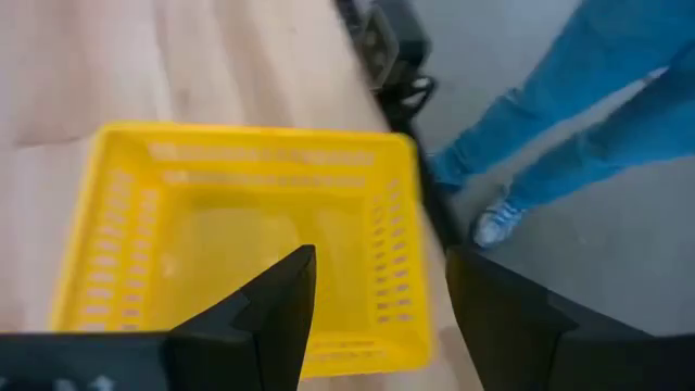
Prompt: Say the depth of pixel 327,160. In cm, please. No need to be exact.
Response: 20

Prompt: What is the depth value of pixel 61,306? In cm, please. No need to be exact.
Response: 14

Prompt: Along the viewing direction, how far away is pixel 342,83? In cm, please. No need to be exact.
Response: 28

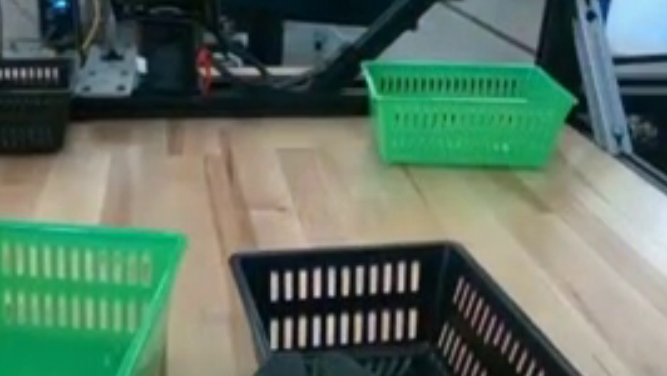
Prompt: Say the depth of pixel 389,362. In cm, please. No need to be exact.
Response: 44

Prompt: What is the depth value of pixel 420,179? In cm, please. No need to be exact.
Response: 72

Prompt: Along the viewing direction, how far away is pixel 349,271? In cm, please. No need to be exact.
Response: 44

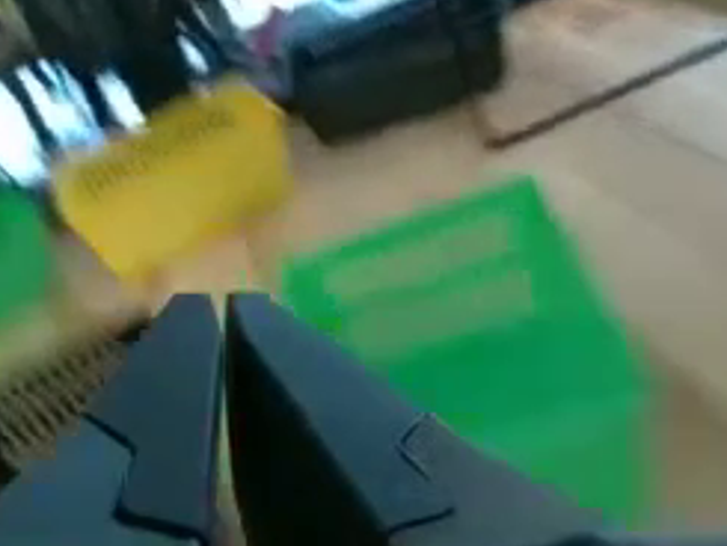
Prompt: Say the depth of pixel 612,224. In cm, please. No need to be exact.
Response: 48

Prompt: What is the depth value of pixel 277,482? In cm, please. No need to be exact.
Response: 8

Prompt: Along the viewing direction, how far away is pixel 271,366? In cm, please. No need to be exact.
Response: 9

